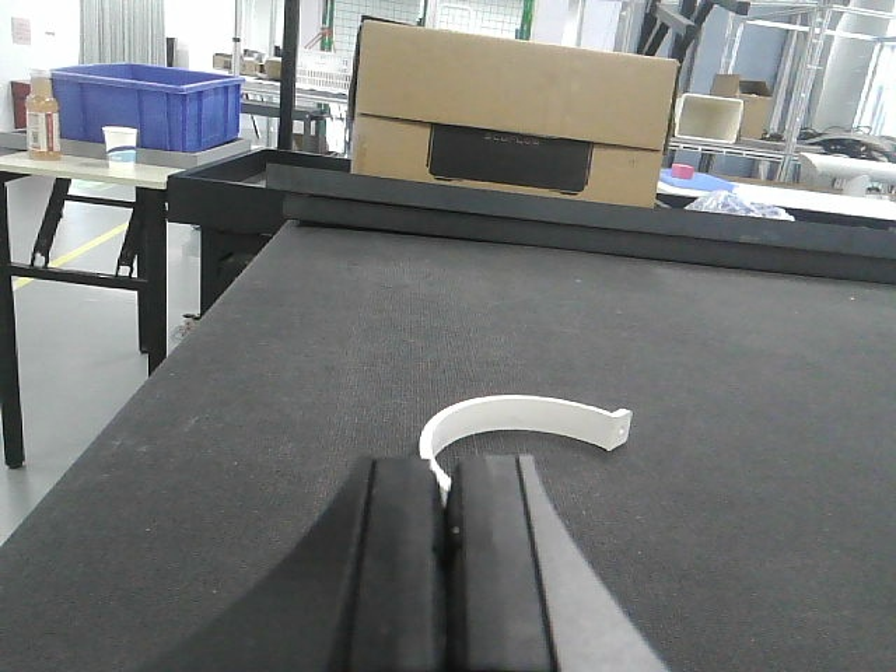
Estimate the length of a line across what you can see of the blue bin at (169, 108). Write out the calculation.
True size ≈ 43.6 cm
Endpoints: (55, 97), (239, 116)
Size in pixels = √((239 − 55)² + (116 − 97)²) = 185 px
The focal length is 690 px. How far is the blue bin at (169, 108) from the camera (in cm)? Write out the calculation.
Depth = focal length × true size ÷ size in pixels = 690 × 43.6 ÷ 185 = 162.6 cm
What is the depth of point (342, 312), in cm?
67.7
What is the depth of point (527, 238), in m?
1.017
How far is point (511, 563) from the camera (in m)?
0.086
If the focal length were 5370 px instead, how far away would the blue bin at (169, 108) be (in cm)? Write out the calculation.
Depth = focal length × true size ÷ size in pixels = 5370 × 43.6 ÷ 185 = 1265.6 cm
